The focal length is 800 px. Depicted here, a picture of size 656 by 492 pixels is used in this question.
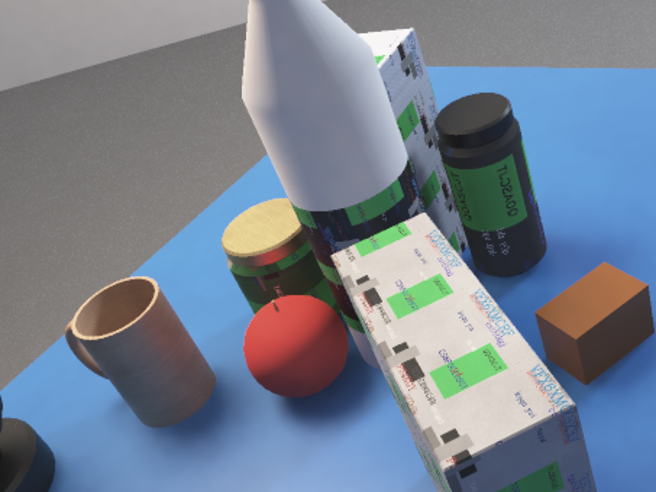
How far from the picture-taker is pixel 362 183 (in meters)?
0.515

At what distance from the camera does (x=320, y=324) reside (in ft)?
1.937

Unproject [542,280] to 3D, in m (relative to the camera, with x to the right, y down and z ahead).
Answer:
(0.174, 0.027, 0.634)

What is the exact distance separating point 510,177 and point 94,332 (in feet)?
1.139

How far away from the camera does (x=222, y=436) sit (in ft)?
2.046

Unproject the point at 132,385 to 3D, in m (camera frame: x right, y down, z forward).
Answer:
(-0.149, 0.108, 0.630)

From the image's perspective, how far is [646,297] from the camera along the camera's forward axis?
527 millimetres

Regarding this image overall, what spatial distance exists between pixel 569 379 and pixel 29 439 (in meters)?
0.419

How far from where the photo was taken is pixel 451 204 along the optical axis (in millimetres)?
674

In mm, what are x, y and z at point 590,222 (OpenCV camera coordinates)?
(225, -21, 670)

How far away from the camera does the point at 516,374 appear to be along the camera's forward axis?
1.014 feet

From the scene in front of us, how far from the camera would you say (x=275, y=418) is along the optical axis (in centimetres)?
61.7

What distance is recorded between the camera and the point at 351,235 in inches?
21.09

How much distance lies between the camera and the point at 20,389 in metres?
0.770

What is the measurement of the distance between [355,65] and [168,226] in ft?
6.237
